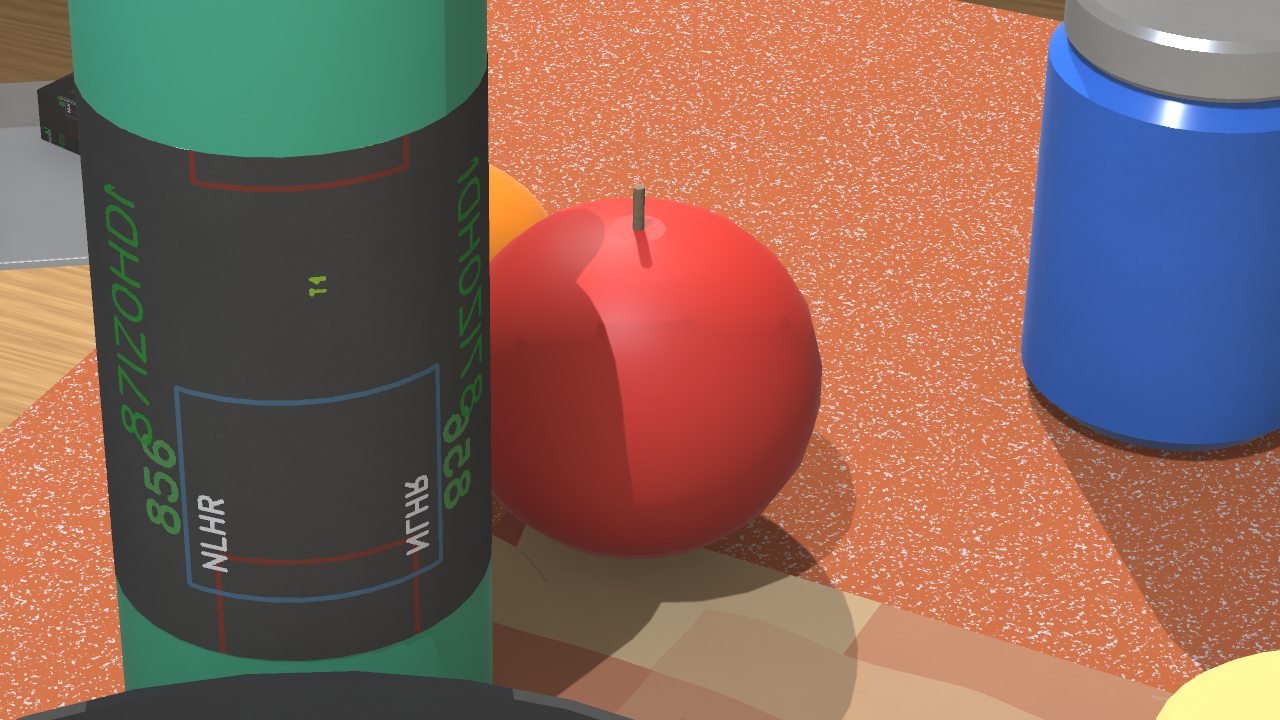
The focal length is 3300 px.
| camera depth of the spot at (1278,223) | 74.1 centimetres |
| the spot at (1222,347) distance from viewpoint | 75.6 centimetres |
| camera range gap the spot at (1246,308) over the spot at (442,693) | 13.1 centimetres |
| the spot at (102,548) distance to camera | 73.7 centimetres |
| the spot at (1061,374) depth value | 77.7 centimetres |
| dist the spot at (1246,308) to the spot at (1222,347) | 1.1 centimetres |
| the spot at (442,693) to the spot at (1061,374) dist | 21.7 centimetres |
